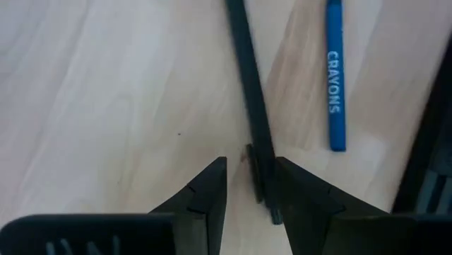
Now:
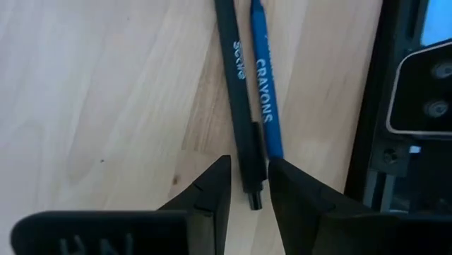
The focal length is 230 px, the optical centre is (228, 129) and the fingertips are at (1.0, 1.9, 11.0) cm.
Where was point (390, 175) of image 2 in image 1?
[450, 178]
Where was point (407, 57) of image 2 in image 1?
out of view
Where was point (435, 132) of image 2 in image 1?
out of view
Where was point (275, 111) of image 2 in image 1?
[343, 103]
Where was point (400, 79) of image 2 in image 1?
out of view
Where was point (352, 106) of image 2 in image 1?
[417, 107]
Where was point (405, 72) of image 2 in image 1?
out of view
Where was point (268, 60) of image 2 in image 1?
[340, 53]
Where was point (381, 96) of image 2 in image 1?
[448, 102]
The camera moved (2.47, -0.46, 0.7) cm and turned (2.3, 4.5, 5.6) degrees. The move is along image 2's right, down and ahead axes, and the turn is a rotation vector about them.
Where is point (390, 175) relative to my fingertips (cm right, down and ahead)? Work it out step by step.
Same point in image 1: (450, 178)
Lens distortion: small
With the camera's turn undone = (450, 178) rotated by (-2.3, -4.5, -5.6) degrees = (423, 164)
Shift in x = 423 − 390 = 33 px
Pixels from centre = 423 − 228 = 195 px
Depth = (focal length × move right − pixels from centre × move ahead) ÷ shift = (230 × 2.47 − 195 × 0.7) ÷ 33 = (568.1 − 136.5) ÷ 33 = 431.6 ÷ 33 = 13.1 cm
Right of the camera ≈ 9.4 cm
Down from the camera ≈ 2.6 cm
Offset = (right, down, depth) − fingertips = (9.4, 2.6, 13.1) − (1.0, 1.9, 11.0) = (8.4, 0.7, 2.1) cm
Between the fingers? no
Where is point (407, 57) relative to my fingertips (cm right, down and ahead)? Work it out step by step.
Same point in image 1: out of view, so can't triangulate
Depth ≈ 11.6 cm
Right of the camera ≈ 9.2 cm
Down from the camera ≈ -3.7 cm
Offset = (right, down, depth) − fingertips = (9.2, -3.7, 11.6) − (1.0, 1.9, 11.0) = (8.2, -5.6, 0.6) cm
Between the fingers? no
